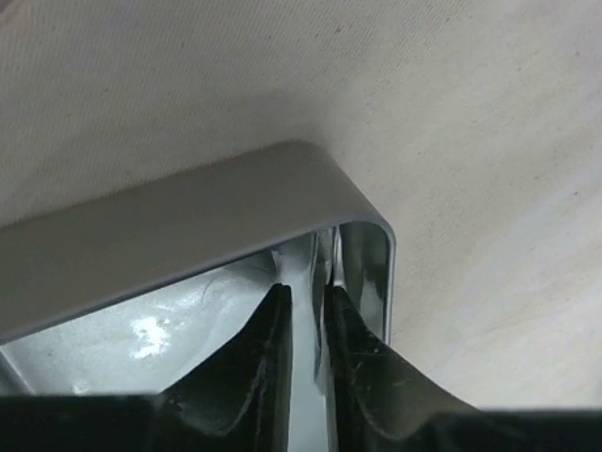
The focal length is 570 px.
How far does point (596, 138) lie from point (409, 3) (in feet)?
0.279

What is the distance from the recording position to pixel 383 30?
114mm

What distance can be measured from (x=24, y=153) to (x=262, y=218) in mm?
44

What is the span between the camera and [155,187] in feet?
0.376

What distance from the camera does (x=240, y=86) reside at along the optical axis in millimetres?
110

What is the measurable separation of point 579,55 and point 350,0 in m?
0.069

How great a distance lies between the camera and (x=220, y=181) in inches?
4.53

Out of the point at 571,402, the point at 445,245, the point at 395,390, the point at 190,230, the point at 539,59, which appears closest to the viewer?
the point at 395,390

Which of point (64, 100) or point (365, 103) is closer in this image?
point (64, 100)

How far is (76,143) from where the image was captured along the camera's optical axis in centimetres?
10.4

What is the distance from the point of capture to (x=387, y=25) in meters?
0.114

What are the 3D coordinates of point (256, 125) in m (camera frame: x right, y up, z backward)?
(-0.009, 0.021, -0.117)

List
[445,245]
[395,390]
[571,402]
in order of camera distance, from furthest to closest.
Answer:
[571,402]
[445,245]
[395,390]

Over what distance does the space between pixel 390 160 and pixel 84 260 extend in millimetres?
73

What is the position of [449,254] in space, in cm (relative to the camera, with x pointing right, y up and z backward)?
(4.5, -0.9, -17.1)

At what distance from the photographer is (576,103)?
0.151 m

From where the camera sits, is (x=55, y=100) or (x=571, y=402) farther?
(x=571, y=402)

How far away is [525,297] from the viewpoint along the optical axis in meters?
0.207

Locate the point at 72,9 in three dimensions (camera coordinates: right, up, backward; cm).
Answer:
(-3.6, 3.4, -9.0)

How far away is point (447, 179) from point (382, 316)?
4.2 centimetres

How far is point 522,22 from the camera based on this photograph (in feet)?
0.416

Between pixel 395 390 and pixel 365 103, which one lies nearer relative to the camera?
pixel 395 390

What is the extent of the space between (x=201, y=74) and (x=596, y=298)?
0.652 ft
